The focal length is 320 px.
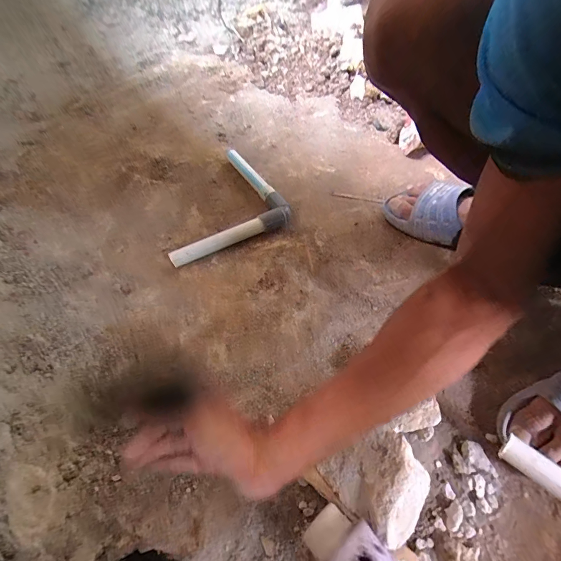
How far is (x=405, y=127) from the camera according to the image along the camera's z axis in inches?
28.31

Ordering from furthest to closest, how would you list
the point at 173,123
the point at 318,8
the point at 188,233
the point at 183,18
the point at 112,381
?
the point at 318,8
the point at 183,18
the point at 173,123
the point at 188,233
the point at 112,381

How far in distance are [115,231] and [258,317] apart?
33.7cm

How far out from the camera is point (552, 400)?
350 millimetres

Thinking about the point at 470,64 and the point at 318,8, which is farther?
the point at 318,8

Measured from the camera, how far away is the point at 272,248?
0.566m

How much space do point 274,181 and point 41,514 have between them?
0.604 m

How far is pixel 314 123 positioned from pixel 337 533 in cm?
82.1

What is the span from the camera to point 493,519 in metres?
0.329

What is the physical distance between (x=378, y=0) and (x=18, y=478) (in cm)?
51.1

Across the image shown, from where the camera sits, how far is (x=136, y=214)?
0.639 meters

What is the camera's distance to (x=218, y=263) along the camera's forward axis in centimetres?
54.9

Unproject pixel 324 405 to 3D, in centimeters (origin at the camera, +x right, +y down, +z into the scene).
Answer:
(3.7, 10.6, 27.5)

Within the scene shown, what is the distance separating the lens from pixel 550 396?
13.89 inches

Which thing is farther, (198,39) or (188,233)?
(198,39)

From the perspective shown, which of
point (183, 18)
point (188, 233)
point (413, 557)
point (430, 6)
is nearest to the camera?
point (430, 6)

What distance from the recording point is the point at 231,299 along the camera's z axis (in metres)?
0.507

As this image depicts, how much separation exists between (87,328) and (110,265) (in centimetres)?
12.7

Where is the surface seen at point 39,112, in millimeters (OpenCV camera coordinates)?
(-666, -462, 896)

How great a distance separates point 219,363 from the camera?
1.462 ft

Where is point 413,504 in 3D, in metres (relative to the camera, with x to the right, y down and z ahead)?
(0.125, 0.211, 0.306)

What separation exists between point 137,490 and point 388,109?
3.007 ft
